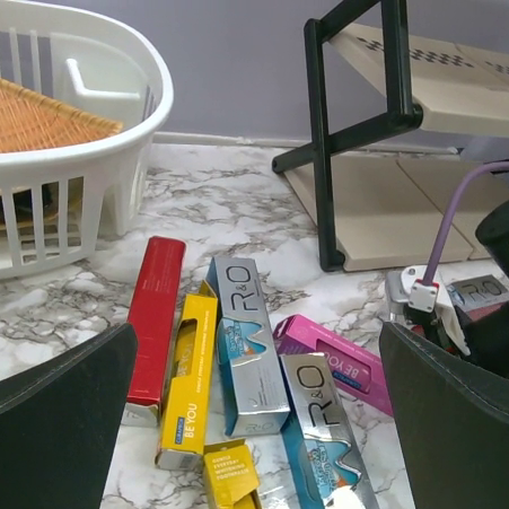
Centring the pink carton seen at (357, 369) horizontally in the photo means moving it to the left.
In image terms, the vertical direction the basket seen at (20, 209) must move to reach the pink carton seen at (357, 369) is down.
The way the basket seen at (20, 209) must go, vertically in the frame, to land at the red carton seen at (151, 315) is down.
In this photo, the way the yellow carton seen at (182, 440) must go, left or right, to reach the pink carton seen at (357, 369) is right.
